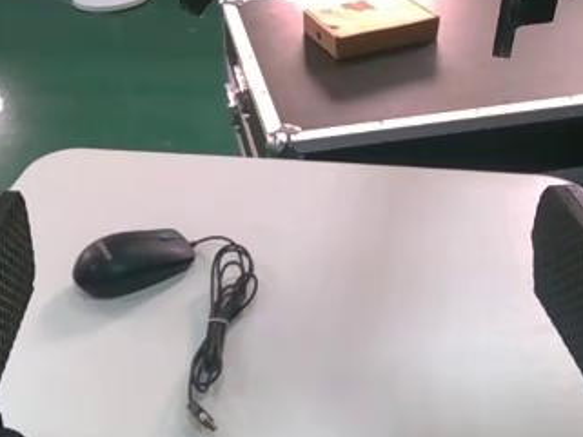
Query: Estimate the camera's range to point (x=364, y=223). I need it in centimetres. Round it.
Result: 75 centimetres.
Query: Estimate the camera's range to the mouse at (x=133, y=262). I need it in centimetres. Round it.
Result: 68 centimetres.
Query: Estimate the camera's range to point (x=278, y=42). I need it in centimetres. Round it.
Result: 169 centimetres.
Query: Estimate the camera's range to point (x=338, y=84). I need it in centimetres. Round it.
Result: 155 centimetres.
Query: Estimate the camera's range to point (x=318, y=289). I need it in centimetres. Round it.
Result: 68 centimetres.
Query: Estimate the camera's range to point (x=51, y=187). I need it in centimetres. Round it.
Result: 80 centimetres.
